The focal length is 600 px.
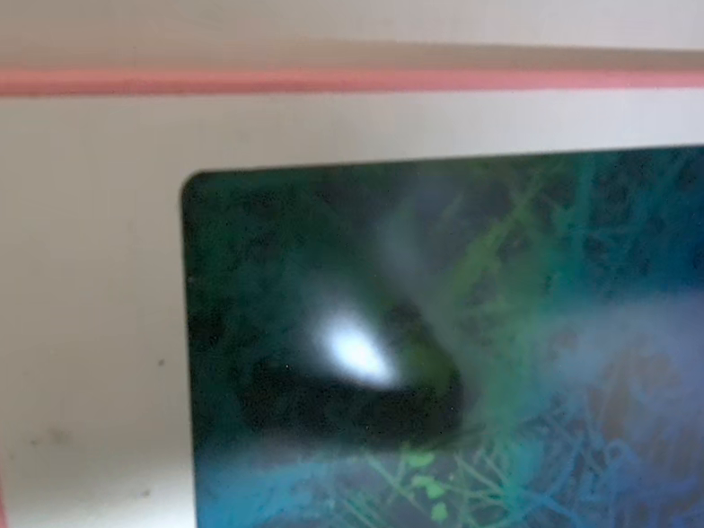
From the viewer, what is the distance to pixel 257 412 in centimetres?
9.1

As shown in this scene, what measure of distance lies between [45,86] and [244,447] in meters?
0.056

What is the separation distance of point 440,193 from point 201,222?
0.116ft

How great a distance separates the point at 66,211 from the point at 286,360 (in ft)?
0.121

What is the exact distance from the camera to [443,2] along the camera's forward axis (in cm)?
8.5

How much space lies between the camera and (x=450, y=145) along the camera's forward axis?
3.50 inches

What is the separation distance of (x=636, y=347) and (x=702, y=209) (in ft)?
0.085

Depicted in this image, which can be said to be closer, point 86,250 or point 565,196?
point 86,250

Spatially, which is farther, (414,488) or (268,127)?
(414,488)

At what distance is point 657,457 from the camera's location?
132 mm

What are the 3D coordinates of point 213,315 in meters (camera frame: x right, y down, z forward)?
(-0.020, 0.007, 0.084)

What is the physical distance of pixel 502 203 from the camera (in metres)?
0.095

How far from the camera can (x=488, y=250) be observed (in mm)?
97

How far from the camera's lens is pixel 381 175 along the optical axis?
0.086m

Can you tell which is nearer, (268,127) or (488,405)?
(268,127)

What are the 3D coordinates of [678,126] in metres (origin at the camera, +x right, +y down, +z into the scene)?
(0.053, -0.021, 0.103)

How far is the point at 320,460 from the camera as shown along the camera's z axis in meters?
0.099

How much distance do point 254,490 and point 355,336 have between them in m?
0.029

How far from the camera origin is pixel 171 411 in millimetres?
86

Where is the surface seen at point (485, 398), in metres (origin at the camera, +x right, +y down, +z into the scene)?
(0.023, 0.022, 0.107)

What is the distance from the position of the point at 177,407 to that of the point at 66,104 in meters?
0.042
